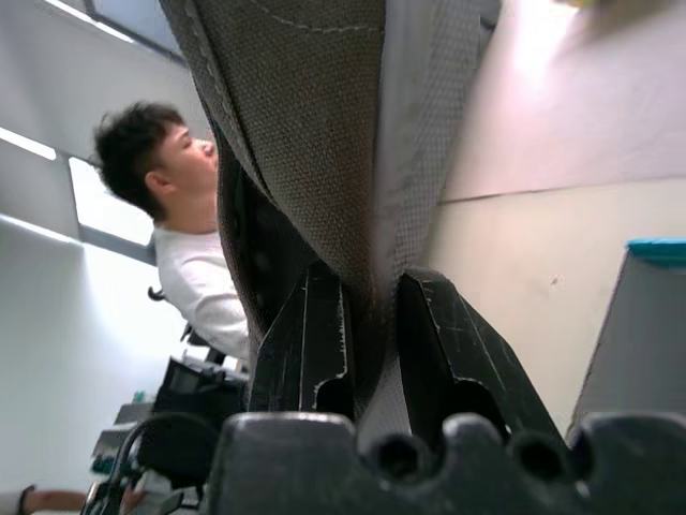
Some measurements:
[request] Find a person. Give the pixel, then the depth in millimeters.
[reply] 183,235, 899 millimetres
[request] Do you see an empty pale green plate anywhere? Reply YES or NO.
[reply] NO.
